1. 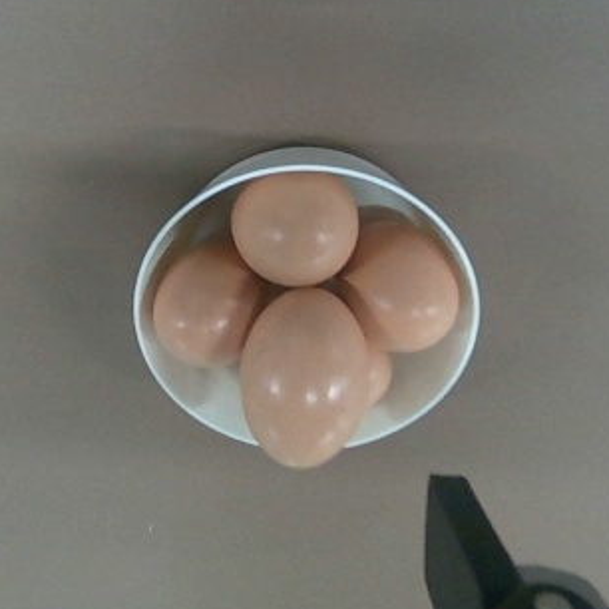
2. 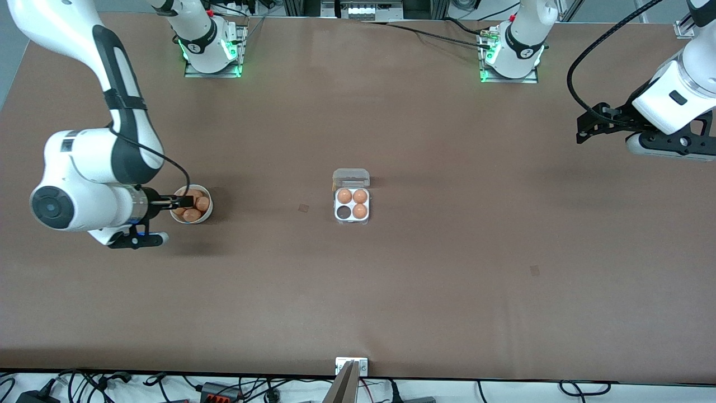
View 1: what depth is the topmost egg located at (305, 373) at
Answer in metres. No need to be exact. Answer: 0.24 meters
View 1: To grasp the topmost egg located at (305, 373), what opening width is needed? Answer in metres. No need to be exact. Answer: 0.05 meters
